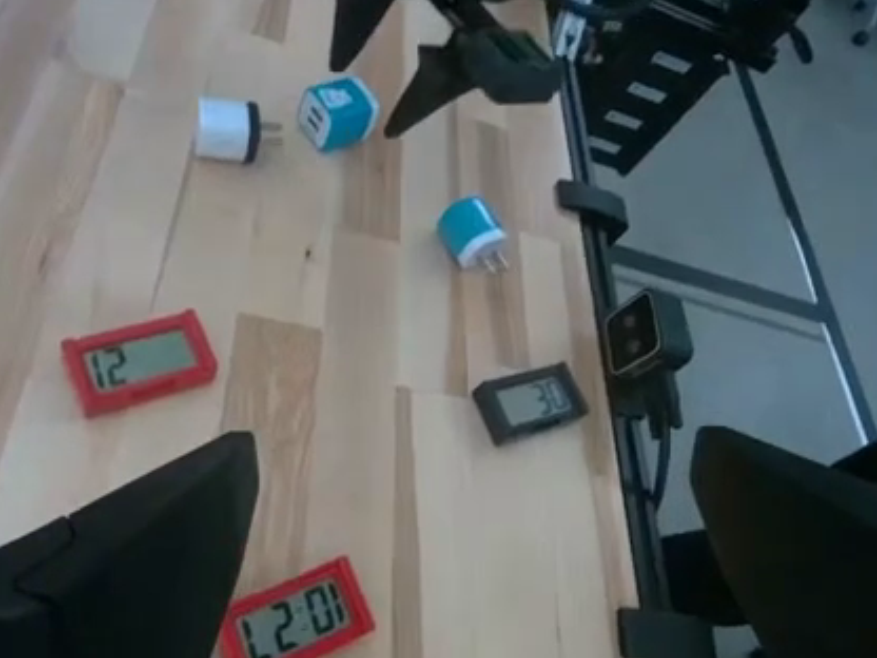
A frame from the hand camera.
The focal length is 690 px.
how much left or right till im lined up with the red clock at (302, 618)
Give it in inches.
left: 2.5 in
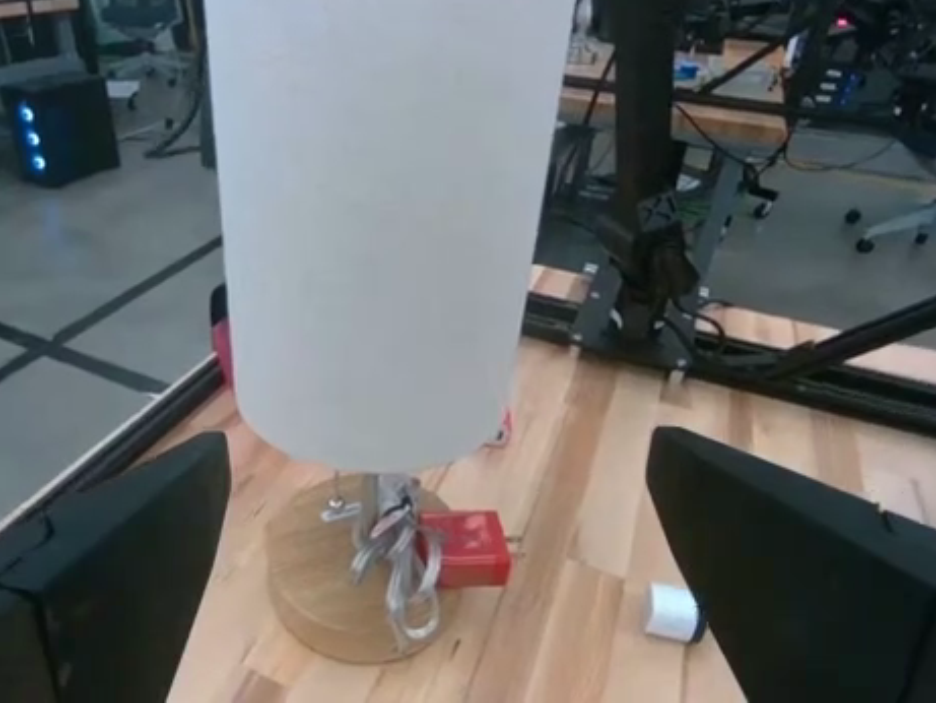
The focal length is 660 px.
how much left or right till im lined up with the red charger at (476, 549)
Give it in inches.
right: 1.8 in
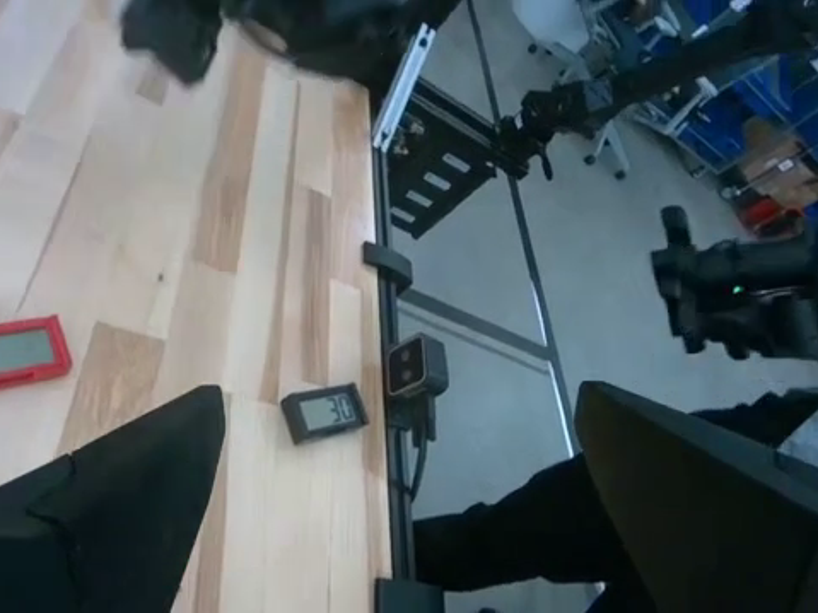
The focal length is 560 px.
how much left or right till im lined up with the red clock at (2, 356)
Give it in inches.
left: 8.3 in
